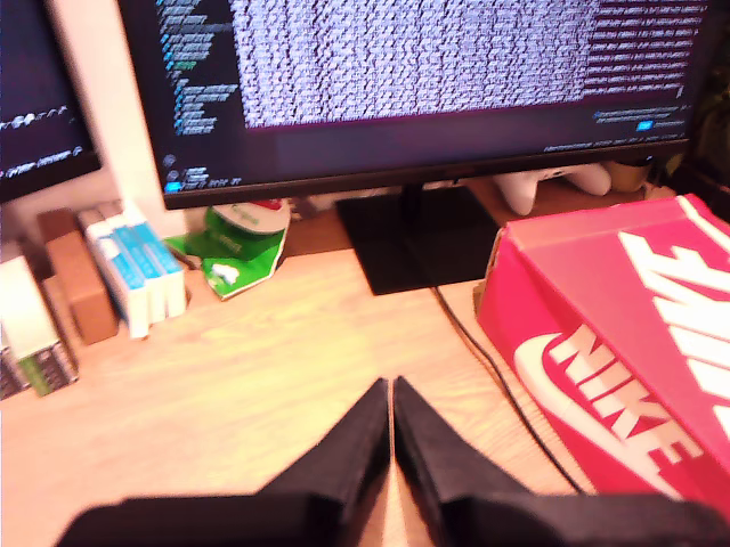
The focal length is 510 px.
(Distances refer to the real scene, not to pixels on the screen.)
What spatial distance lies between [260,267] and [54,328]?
20.1 cm

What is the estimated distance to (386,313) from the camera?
52.6 cm

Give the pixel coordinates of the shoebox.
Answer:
(616, 365)

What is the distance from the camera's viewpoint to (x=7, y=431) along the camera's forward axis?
0.41 m

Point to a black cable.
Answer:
[505,389]

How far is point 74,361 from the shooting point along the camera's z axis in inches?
18.26

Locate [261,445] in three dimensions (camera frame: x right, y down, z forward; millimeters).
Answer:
(-91, 127, 407)

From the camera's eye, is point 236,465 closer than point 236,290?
Yes

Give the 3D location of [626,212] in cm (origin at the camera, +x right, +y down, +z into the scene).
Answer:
(22.7, -6.5, 47.4)

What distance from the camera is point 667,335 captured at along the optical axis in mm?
359

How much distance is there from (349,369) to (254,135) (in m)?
0.22

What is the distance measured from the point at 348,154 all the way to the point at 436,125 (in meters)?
0.09

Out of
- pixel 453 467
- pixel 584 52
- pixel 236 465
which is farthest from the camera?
pixel 584 52

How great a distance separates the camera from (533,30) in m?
0.45

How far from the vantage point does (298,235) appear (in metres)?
0.63

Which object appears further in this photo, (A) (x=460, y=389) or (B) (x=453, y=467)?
(A) (x=460, y=389)

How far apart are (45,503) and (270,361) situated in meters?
0.19

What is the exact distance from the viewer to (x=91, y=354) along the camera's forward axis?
1.546ft

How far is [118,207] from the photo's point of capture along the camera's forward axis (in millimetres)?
566
